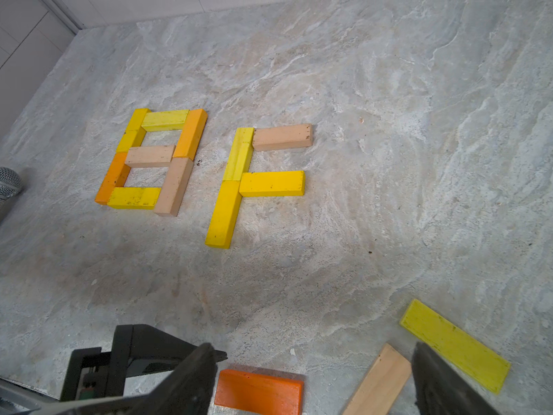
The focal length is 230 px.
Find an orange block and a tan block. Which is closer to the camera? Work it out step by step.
Orange block: pixel (118, 170), depth ~ 38.6 cm
Tan block: pixel (293, 136), depth ~ 34.1 cm
Comparison: 34.1 < 38.6
Closer: tan block
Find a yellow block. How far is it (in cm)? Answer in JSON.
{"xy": [477, 360], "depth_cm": 21.0}
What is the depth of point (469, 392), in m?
0.067
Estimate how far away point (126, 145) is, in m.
0.404
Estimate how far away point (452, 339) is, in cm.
22.0
